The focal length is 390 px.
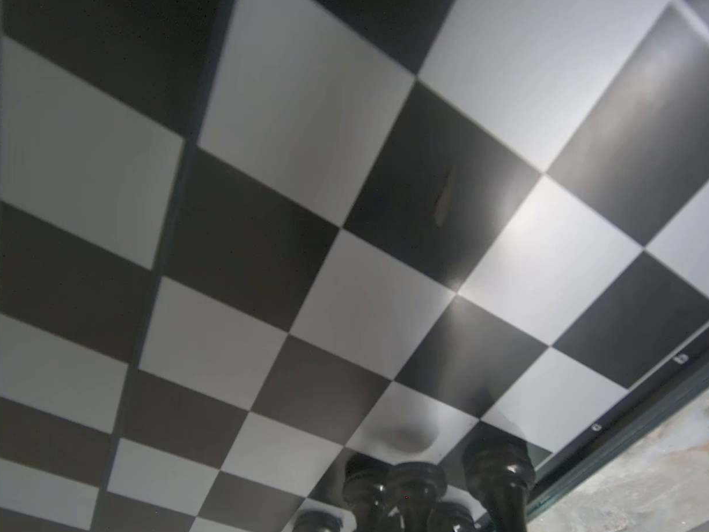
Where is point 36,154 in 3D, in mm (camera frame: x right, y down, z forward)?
(-54, -17, 79)

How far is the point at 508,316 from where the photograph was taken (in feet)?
0.270

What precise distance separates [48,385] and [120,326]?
1.18 inches

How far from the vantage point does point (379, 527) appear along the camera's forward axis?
8.1cm

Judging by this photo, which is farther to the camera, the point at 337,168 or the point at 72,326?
the point at 72,326

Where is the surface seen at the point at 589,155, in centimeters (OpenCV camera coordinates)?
(4.2, -1.8, 6.6)

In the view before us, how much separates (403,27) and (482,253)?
39 millimetres

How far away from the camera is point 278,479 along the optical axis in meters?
0.116

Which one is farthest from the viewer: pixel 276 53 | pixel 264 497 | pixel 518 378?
pixel 264 497

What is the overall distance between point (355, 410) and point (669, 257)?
80 mm

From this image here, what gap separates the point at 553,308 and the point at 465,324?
0.020 metres

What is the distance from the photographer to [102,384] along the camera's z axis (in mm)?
104

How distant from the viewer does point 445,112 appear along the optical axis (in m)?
0.067

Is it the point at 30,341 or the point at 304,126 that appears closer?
the point at 304,126

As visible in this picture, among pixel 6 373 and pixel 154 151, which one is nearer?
pixel 154 151

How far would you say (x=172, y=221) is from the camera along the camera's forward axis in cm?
8.2

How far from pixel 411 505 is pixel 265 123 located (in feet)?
0.289

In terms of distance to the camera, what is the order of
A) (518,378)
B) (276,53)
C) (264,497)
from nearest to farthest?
(276,53) < (518,378) < (264,497)

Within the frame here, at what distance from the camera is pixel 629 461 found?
128mm

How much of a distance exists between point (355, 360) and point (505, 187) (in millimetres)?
50

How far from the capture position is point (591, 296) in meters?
0.078

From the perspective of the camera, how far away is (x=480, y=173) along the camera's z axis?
70mm

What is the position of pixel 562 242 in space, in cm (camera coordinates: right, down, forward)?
(4.2, -0.4, 7.4)
